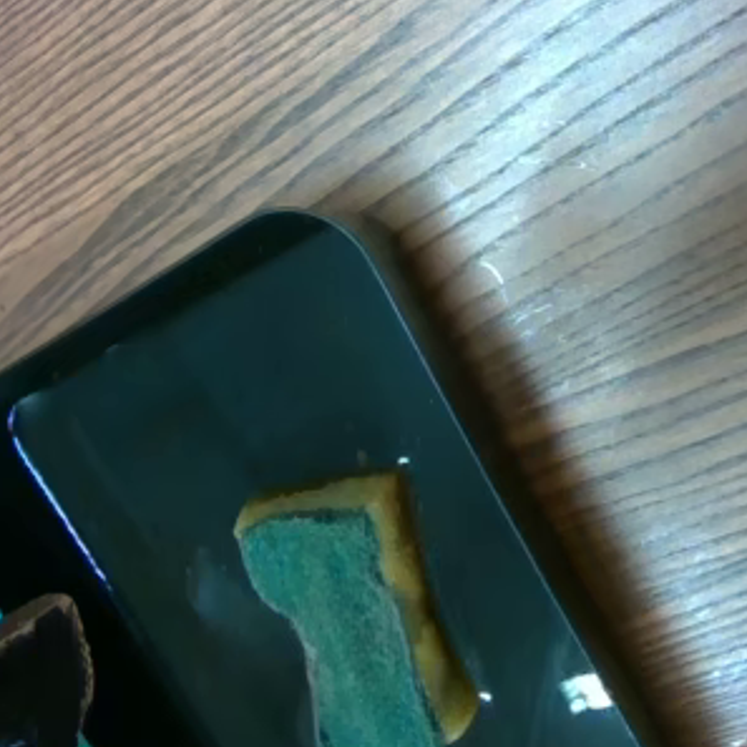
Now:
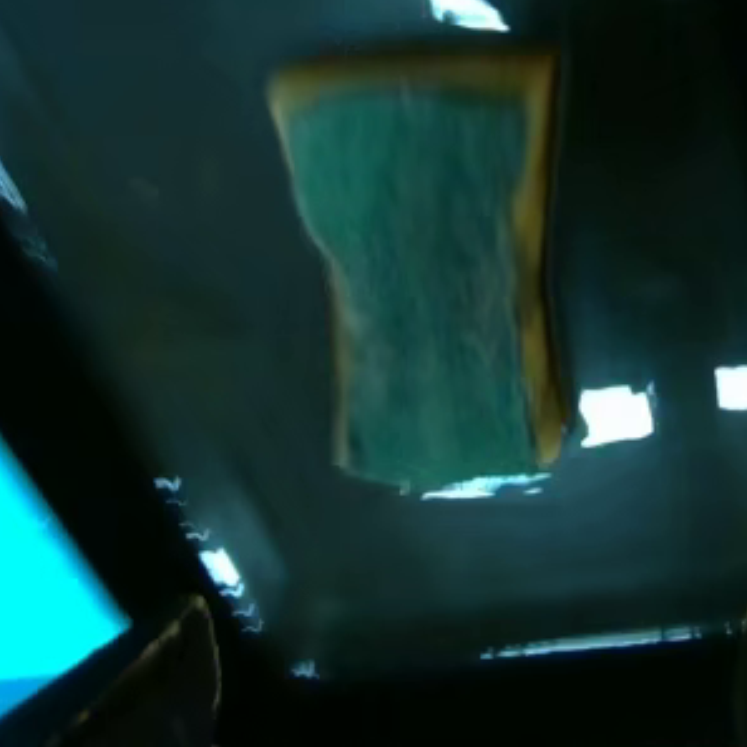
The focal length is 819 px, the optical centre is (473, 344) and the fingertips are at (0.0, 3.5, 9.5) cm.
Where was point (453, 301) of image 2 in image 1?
[356, 634]
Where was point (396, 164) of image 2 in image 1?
[301, 556]
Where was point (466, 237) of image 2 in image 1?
[356, 593]
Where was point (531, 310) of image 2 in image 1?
[420, 630]
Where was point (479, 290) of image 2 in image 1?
[374, 624]
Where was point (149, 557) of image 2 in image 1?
out of view
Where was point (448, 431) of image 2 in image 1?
[377, 723]
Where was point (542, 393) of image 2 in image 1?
[441, 687]
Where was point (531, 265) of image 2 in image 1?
[412, 600]
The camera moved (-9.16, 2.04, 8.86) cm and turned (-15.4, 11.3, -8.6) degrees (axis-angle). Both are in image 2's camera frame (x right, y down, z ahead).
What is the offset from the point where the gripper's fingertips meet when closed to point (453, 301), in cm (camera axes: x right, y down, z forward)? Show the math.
Match in image 1: (356, 634)
Lens distortion: small
With the camera's turn undone = (356, 634) rotated by (15.4, -11.3, 8.6) degrees = (169, 379)
Shift in x = 169 - 453 = -284 px
Pixels from centre = 169 - 473 = -304 px
Depth = (focal length * move right - pixels from centre * move ahead) / shift = (819 * (-9.16) - (-304) * 8.86) / (-284) = (-7502.04 - (-2693.44)) / (-284) = -4808.6 / (-284) = 16.9 cm
Right of the camera = (x - centre x) * depth / focal length = (453 - 473) * 16.9 / 819 = -0.4 cm
Down from the camera = (y - centre y) * depth / focal length = (301 - 344) * 16.9 / 819 = -0.9 cm
Offset = (right, down, depth) - fingertips = (-0.4, -0.9, 16.9) - (0.0, 3.5, 9.5) = (-0.4, -4.4, 7.4) cm
Between the fingers? no
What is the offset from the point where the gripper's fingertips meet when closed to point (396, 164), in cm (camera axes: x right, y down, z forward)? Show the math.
Match in image 1: (301, 556)
Lens distortion: small
With the camera's turn undone = (301, 556) rotated by (15.4, -11.3, 8.6) degrees = (115, 296)
Shift in x = 115 - 396 = -281 px
Pixels from centre = 115 - 473 = -358 px
Depth = (focal length * move right - pixels from centre * move ahead) / shift = (819 * (-9.16) - (-358) * 8.86) / (-281) = (-7502.04 - (-3171.88)) / (-281) = -4330.16 / (-281) = 15.4 cm
Right of the camera = (x - centre x) * depth / focal length = (396 - 473) * 15.4 / 819 = -1.4 cm
Down from the camera = (y - centre y) * depth / focal length = (164 - 344) * 15.4 / 819 = -3.4 cm
Offset = (right, down, depth) - fingertips = (-1.4, -3.4, 15.4) - (0.0, 3.5, 9.5) = (-1.4, -6.9, 5.9) cm
Between the fingers? no
